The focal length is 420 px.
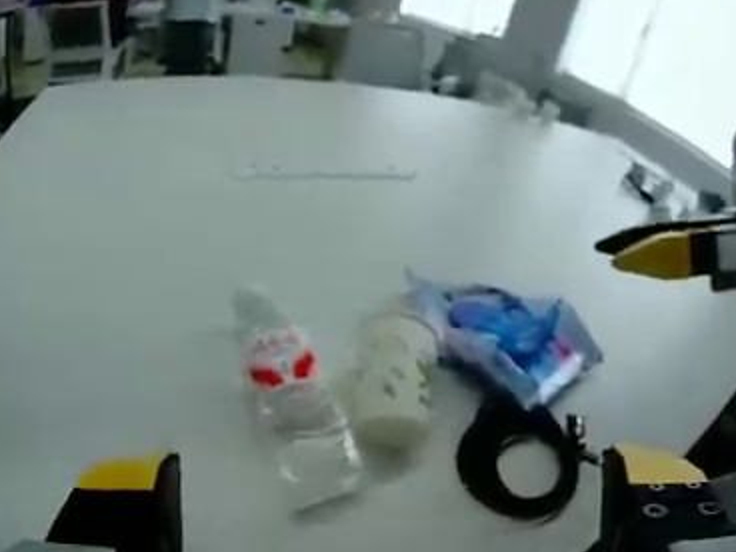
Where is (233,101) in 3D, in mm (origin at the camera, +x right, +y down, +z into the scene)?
(-293, -377, 830)

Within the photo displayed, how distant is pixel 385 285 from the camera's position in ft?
1.482

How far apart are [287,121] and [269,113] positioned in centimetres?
5.4

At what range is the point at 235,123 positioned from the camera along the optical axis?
0.730 metres

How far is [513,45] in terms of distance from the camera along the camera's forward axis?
232.7 centimetres

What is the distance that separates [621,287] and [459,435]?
0.427 metres

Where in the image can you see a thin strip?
[313,171]

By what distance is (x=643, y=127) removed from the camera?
204.0 cm

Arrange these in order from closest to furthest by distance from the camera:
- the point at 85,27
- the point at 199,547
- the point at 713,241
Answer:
1. the point at 713,241
2. the point at 199,547
3. the point at 85,27

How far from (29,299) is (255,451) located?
270mm

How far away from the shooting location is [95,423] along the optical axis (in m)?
0.249

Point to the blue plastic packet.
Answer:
(505, 335)

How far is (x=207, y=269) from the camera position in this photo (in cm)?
40.8

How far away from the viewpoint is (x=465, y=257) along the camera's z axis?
1.754 feet

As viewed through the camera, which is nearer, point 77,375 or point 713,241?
point 713,241

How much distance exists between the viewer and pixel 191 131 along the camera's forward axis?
2.195 ft

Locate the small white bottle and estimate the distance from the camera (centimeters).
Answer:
(393, 375), 28.0 centimeters

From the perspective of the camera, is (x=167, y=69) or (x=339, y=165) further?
(x=167, y=69)

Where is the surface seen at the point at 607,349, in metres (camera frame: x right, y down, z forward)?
(0.286, 0.088, 0.447)

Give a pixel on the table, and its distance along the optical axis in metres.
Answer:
(97, 265), 0.372 metres

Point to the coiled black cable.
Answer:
[517, 455]

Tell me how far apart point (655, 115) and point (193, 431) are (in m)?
2.730

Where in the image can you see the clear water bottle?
(291, 395)
